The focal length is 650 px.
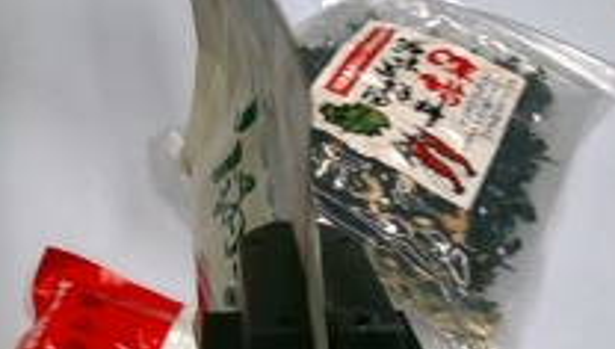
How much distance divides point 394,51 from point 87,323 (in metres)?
0.236

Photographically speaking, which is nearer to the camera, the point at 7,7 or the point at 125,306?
the point at 125,306

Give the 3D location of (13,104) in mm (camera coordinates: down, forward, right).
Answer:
(-38, 340, -161)

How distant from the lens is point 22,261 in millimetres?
280

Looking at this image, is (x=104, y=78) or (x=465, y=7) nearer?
(x=104, y=78)

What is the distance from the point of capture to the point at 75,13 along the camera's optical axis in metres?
0.395

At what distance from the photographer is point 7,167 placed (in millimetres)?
313

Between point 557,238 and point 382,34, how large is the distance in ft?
0.505

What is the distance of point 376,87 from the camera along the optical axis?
35.8 centimetres

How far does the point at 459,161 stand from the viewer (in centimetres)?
33.4

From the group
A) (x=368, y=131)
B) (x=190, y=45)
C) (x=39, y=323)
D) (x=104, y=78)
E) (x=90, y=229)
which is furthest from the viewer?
(x=190, y=45)

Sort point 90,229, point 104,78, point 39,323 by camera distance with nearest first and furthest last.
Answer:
point 39,323, point 90,229, point 104,78

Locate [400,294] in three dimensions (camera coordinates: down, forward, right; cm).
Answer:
(5.3, 28.8, 4.1)

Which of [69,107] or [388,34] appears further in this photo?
[388,34]

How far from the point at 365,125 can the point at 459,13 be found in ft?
0.482

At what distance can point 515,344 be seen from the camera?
299 millimetres

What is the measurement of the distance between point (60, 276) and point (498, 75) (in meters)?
0.270

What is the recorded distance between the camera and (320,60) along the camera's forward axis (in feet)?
1.202

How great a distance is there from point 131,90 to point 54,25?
0.241 feet

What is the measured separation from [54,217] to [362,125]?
0.520 feet

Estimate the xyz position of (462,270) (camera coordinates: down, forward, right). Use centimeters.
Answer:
(4.4, 29.8, 7.0)

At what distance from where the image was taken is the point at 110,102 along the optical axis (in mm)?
353

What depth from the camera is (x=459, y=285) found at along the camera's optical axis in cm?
29.4
